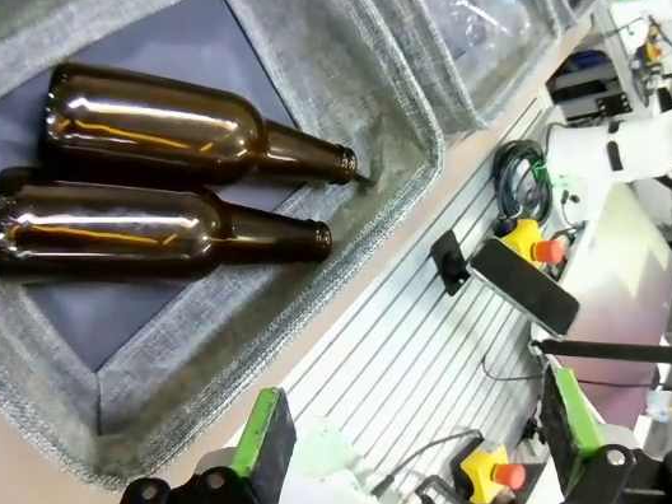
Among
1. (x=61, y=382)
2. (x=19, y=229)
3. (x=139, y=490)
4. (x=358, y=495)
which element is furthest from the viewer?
(x=358, y=495)

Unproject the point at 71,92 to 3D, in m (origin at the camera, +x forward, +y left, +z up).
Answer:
(0.180, 0.121, 0.075)

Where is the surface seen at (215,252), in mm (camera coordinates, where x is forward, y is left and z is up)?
(234, 62, 0)

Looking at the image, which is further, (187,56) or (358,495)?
(358,495)

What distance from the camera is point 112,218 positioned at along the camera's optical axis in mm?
196

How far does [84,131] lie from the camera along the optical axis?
18.6 cm

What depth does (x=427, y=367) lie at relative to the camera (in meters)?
0.61

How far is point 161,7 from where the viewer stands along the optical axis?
0.25 meters

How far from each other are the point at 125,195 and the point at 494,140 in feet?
1.38

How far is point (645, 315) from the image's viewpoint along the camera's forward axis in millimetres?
868

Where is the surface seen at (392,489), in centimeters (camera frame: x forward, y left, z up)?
(54.3, -7.4, -30.8)

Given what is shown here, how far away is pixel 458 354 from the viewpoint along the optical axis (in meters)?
0.66

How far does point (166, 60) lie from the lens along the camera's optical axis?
25.9 centimetres

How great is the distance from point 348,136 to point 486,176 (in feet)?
1.56

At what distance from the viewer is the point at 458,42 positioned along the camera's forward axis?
16.99 inches

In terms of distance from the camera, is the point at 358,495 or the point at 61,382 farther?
the point at 358,495

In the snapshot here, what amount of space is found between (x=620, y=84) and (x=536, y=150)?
1.23 m

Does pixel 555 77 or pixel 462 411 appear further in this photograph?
pixel 555 77

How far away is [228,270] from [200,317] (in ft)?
0.11

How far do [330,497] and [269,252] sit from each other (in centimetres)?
32.1

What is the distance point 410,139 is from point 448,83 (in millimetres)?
52

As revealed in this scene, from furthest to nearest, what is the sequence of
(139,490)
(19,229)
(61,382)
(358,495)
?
(358,495)
(61,382)
(19,229)
(139,490)

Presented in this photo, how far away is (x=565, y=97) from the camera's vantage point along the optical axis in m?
1.82
